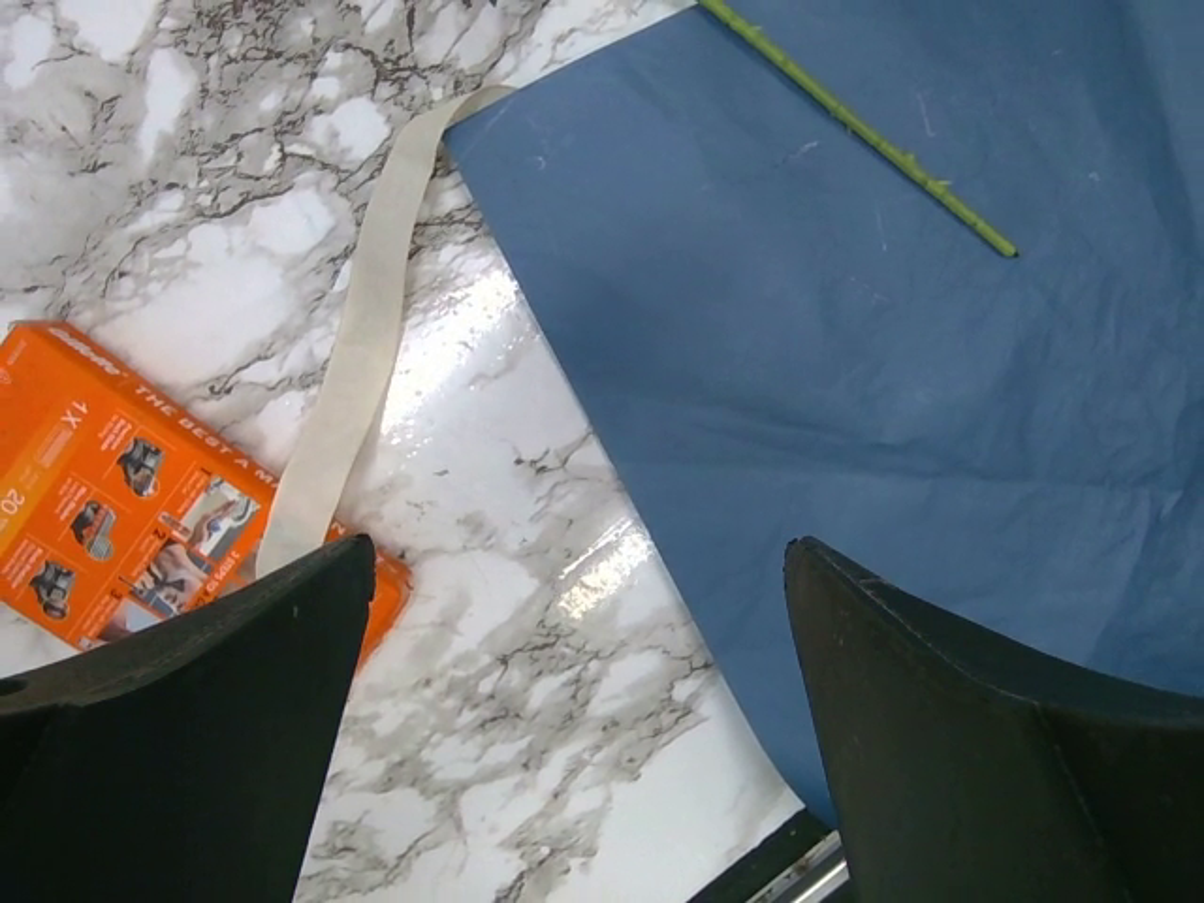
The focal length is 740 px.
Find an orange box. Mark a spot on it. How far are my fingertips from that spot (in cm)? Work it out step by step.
Where the fingertips would meet: at (575, 553), depth: about 14.9 cm
Orange box: at (132, 512), depth: about 28.5 cm
Ahead = object depth - fingertip depth = 28.5 - 14.9 = 13.6 cm
Right of the fingertips: about -17.9 cm
Down from the fingertips: about 0.2 cm
Straight-line distance = sqrt(ahead^2 + right^2 + down^2) = sqrt(13.6^2 + (-17.9)^2 + 0.2^2) = 22.5 cm
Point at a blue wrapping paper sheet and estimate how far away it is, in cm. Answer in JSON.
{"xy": [796, 352], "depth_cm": 31.2}
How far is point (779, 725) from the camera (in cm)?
34.6
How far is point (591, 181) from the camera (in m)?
0.291
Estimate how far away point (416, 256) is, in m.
0.296
